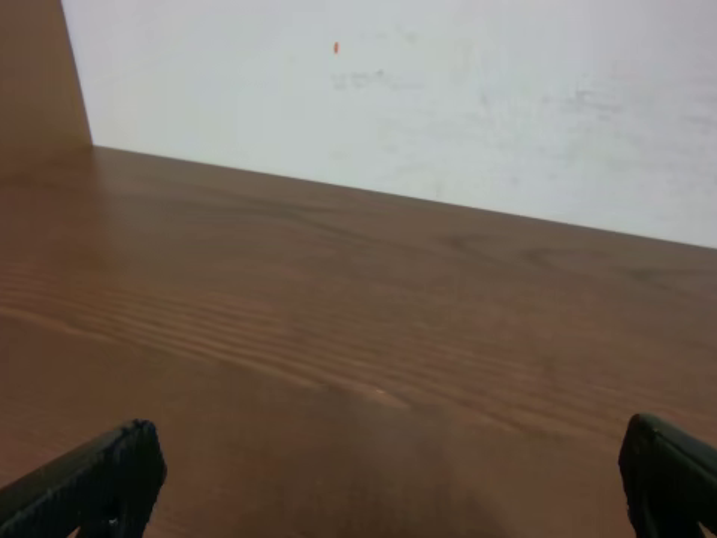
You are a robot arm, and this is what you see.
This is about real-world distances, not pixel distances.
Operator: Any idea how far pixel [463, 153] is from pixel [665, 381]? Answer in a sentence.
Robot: Pixel [463, 153] and pixel [665, 381] are 0.339 m apart.
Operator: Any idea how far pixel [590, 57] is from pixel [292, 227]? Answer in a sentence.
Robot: Pixel [590, 57] and pixel [292, 227] are 0.368 m apart.
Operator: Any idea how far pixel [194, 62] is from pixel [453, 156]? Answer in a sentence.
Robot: Pixel [194, 62] and pixel [453, 156] are 0.346 m apart.
